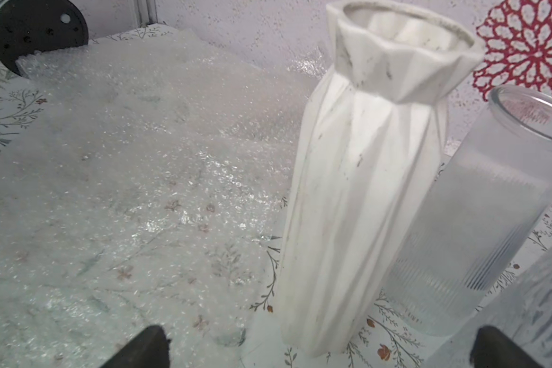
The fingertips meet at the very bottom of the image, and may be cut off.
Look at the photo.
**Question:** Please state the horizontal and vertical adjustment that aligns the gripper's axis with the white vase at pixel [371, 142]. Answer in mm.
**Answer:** right by 20 mm / up by 35 mm

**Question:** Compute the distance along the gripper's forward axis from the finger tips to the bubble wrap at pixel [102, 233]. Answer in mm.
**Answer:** 185 mm

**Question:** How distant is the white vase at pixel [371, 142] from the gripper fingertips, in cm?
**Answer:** 7.6 cm

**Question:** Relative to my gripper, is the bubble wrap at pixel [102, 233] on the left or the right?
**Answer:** left

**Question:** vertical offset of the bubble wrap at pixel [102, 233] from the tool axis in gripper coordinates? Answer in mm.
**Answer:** down by 105 mm

